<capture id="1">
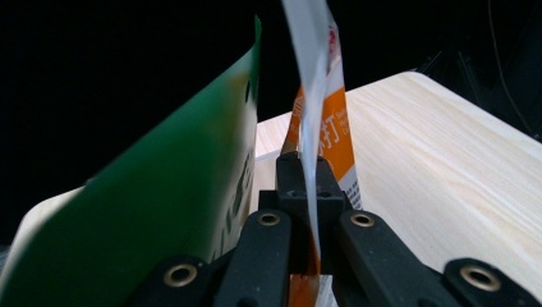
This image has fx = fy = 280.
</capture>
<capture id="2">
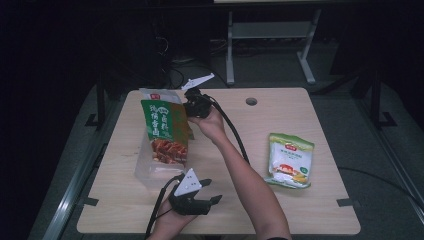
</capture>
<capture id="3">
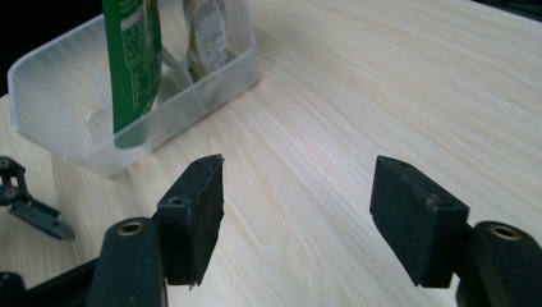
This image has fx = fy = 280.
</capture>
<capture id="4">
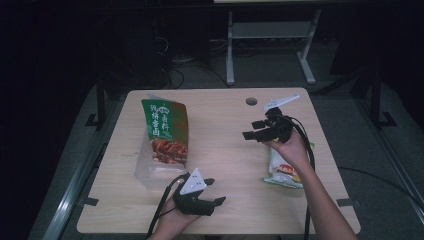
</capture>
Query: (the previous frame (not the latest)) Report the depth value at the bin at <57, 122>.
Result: 12.0in.
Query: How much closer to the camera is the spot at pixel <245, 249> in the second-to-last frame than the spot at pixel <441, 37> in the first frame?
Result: 35.8in.
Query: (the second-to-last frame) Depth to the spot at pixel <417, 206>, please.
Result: 2.9in.
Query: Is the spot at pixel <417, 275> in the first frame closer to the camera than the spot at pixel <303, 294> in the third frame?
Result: Yes.
